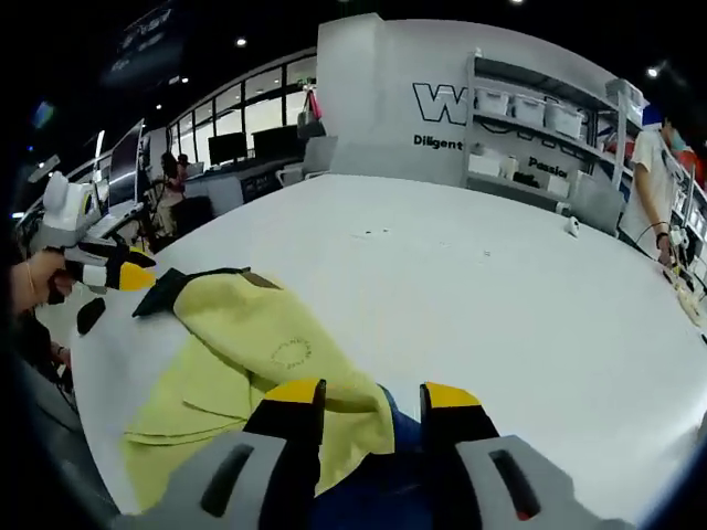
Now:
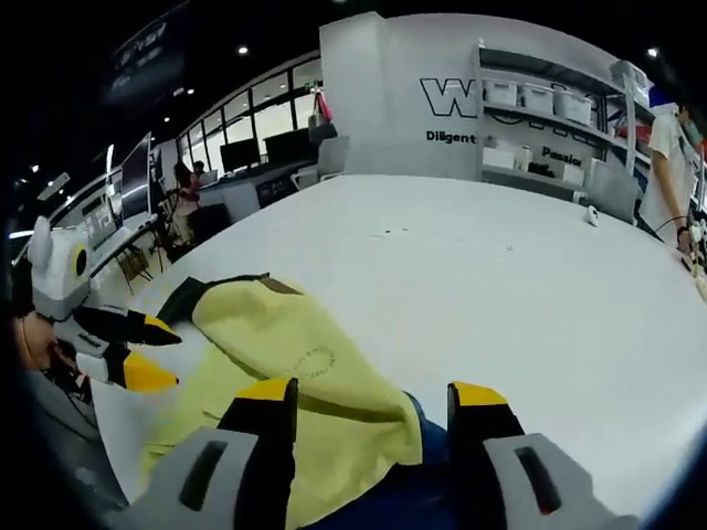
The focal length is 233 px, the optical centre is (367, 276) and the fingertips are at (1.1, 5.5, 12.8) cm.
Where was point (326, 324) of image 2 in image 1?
[304, 318]
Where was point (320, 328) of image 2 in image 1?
[298, 322]
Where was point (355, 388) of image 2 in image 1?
[330, 379]
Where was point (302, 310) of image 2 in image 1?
[280, 304]
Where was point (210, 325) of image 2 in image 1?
[189, 316]
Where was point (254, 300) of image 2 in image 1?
[234, 293]
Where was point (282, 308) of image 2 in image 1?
[261, 301]
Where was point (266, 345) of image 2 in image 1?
[244, 336]
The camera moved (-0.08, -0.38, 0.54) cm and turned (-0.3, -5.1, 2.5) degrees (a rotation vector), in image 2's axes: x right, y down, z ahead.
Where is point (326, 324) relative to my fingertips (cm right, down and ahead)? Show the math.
Match in image 1: (304, 318)
Lens distortion: small
With the camera's turn undone = (304, 318) rotated by (0.3, 5.1, -2.5) degrees = (328, 318)
Parallax in y = 318 - 324 = -6 px, too small to triangulate
Depth by eye ~ 20.5 cm
Right of the camera = (x - centre x) * depth / focal length = (326 - 367) * 20.5 / 233 = -3.6 cm
Down from the camera = (y - centre y) * depth / focal length = (324 - 276) * 20.5 / 233 = 4.2 cm
Offset = (right, down, depth) - fingertips = (-3.6, 4.2, 20.5) - (1.1, 5.5, 12.8) = (-4.7, -1.3, 7.7) cm
Between the fingers? no
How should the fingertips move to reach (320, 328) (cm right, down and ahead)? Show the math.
Match in image 1: (298, 322)
Lens distortion: small
With the camera's turn undone = (298, 322) rotated by (0.3, 5.1, -2.5) degrees = (322, 322)
Parallax in y = 322 - 328 = -6 px, too small to triangulate
Depth by eye ~ 20.0 cm
Right of the camera ~ -4.1 cm
Down from the camera ~ 4.6 cm
Offset = (right, down, depth) - fingertips = (-4.1, 4.6, 20.0) - (1.1, 5.5, 12.8) = (-5.2, -0.9, 7.2) cm
Between the fingers? no
